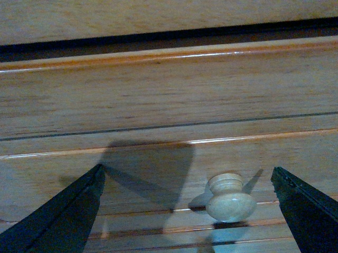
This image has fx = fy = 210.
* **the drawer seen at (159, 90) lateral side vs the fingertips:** left
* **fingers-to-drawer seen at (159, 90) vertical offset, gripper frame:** up by 45 mm
